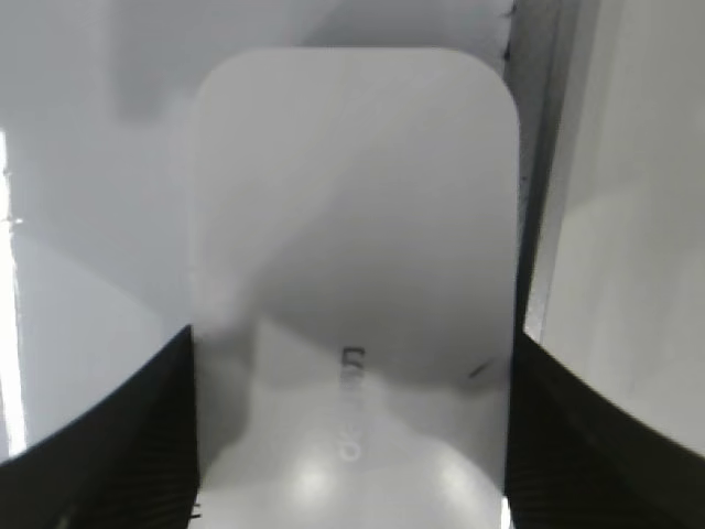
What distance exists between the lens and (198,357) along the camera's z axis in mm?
102

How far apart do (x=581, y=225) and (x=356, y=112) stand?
0.246ft

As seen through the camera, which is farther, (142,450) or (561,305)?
(561,305)

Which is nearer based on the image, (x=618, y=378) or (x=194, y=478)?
(x=194, y=478)

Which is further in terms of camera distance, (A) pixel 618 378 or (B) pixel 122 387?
(A) pixel 618 378

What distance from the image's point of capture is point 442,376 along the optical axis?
0.323 ft

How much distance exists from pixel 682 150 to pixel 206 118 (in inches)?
4.44

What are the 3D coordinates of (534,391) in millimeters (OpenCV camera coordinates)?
(30, 24, 90)

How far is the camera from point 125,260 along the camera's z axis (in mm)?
131

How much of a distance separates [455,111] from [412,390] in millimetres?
50

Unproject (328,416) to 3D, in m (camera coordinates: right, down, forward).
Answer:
(-0.005, 0.032, 0.100)

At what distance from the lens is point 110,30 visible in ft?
0.387

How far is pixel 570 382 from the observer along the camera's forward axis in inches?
3.58

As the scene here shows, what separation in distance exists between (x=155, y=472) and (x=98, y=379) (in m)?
0.068

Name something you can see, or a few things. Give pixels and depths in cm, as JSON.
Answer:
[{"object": "eraser", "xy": [353, 220], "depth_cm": 9.5}]

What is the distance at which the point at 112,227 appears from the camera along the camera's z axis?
0.129 metres

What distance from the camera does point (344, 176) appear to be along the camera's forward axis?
0.308 ft

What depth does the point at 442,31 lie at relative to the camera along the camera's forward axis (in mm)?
117
